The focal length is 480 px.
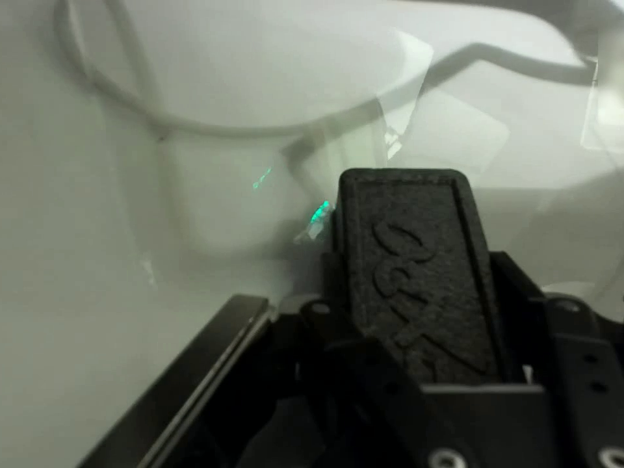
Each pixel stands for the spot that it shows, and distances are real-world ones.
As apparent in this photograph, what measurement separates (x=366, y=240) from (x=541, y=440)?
0.283 feet

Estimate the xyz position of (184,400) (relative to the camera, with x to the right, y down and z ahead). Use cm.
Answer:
(-2.4, 3.1, 9.0)

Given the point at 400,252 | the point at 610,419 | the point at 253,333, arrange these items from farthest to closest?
the point at 400,252 > the point at 253,333 > the point at 610,419

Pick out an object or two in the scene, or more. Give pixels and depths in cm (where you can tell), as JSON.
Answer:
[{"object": "glossy white board", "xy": [80, 363]}, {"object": "black block-shaped eraser", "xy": [416, 227], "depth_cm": 16.2}]

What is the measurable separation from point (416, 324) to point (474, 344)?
0.057 feet

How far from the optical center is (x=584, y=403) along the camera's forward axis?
79 mm

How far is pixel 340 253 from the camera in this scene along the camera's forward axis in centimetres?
15.8

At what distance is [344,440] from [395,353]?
0.052 metres

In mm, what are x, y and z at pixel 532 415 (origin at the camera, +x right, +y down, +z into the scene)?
(41, 34, 88)

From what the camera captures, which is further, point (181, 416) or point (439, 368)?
point (439, 368)

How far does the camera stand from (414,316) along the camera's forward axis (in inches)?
5.50

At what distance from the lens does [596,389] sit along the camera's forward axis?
8.5 cm

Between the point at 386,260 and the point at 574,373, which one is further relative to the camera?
the point at 386,260

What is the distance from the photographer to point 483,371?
0.423 feet

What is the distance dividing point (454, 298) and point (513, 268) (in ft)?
0.073

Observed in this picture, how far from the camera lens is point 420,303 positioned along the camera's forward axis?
0.143 m

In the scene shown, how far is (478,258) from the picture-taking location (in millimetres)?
152

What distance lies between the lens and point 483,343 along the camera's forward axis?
135mm
